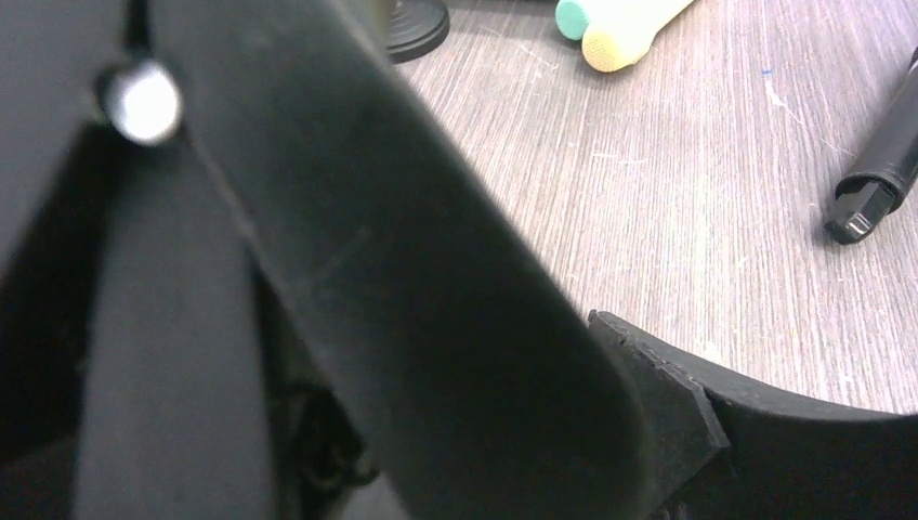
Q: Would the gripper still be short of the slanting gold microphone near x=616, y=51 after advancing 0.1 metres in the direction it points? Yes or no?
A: yes
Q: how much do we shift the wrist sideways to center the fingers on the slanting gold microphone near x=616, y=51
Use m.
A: right: 0.122 metres
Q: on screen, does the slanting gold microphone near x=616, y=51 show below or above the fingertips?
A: above
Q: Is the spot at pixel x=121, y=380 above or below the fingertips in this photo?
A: below
